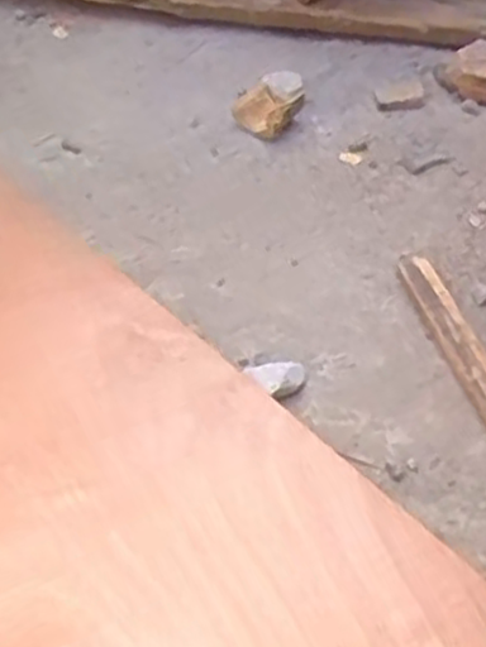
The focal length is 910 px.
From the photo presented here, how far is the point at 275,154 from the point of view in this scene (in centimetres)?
100.2

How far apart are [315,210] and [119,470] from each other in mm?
381

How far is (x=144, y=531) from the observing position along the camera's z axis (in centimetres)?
61.5

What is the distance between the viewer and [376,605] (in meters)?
0.590

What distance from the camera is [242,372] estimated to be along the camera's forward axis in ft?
2.486

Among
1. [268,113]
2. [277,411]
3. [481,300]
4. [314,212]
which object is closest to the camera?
[277,411]

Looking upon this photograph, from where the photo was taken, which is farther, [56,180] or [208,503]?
[56,180]

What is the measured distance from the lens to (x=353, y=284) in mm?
847

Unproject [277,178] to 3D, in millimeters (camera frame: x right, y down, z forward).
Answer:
(37, -156, 970)

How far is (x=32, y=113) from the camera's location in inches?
41.96

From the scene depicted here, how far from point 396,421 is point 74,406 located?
0.258 m

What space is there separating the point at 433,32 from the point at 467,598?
77.1 centimetres

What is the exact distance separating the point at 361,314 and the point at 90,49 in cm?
58.1

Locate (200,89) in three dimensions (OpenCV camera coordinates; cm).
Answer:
(-5.2, -29.0, 110.6)

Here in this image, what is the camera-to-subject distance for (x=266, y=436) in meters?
0.709

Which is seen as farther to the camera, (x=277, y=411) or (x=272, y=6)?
(x=272, y=6)

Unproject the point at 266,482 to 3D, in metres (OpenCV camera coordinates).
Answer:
(0.017, 0.115, 0.668)

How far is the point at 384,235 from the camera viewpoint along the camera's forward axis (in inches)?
35.30

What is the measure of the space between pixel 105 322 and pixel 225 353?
0.109 m

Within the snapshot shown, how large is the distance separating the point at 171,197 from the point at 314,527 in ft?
1.434

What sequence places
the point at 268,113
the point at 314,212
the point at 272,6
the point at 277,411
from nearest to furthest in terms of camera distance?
the point at 277,411, the point at 314,212, the point at 268,113, the point at 272,6

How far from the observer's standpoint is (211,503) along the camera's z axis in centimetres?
64.3

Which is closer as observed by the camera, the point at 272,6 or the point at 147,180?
the point at 147,180
